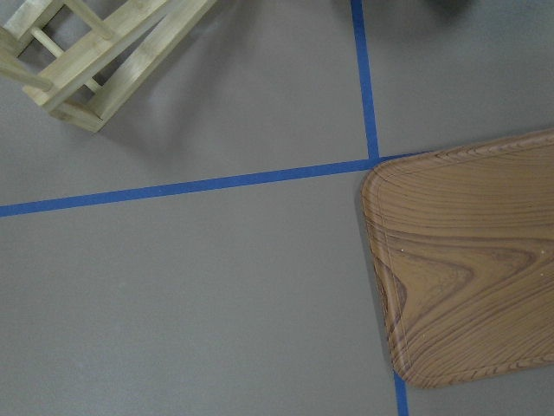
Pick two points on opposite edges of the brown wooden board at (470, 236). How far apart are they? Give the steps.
True span ≈ 21.4 cm
Opposite edges: (454, 148), (496, 374)
Span in pixels = sqrt((496 - 454)^2 + (374 - 148)^2) = 230 px
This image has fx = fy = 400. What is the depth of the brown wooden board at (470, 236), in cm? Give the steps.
Depth = focal length * true span / span in pixels = 400 * 21.4 / 230 = 37.2 cm
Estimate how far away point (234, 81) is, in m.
0.377
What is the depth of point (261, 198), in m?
0.381
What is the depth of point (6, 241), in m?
0.386
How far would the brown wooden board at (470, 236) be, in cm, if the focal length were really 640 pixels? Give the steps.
Depth = focal length * true span / span in pixels = 640 * 21.4 / 230 = 59.5 cm
